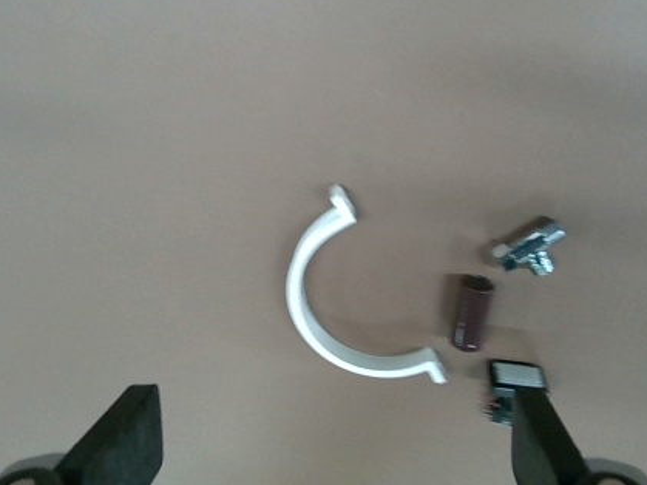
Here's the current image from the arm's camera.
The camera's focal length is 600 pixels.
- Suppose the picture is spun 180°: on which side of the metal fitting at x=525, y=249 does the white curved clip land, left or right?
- right
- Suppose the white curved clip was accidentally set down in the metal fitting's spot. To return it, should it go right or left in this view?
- left
